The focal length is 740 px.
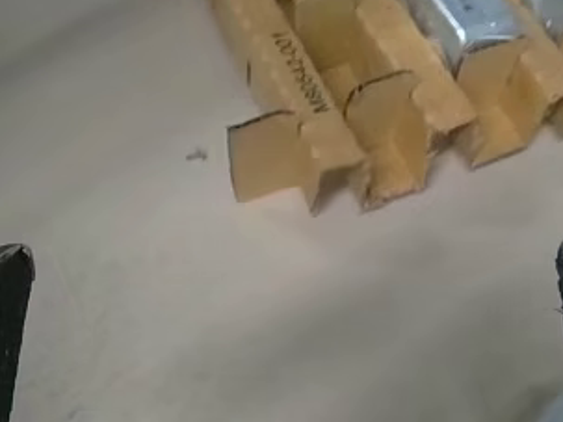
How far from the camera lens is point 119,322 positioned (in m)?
0.263

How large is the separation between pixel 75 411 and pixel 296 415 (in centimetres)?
7.6

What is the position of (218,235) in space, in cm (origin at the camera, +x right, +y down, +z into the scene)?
(-2.5, 0.9, 28.2)

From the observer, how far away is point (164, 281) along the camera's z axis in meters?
0.271

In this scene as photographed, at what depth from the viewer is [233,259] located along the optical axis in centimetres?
27.6

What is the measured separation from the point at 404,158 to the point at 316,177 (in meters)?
0.041

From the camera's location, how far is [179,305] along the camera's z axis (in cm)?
26.6

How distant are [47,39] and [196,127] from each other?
8.8 centimetres

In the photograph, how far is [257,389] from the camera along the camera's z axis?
0.250 m

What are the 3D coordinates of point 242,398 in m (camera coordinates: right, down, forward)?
(-0.014, 0.064, 0.249)

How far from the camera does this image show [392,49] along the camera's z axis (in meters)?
0.282

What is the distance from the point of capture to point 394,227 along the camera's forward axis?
0.929 feet

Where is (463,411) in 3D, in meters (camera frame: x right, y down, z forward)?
(0.060, 0.066, 0.246)

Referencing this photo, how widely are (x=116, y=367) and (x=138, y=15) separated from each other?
0.565 feet

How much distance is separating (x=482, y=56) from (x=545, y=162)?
0.056 metres

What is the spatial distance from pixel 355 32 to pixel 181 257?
0.369 ft

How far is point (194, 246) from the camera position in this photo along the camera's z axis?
0.916 ft

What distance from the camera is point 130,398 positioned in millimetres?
248
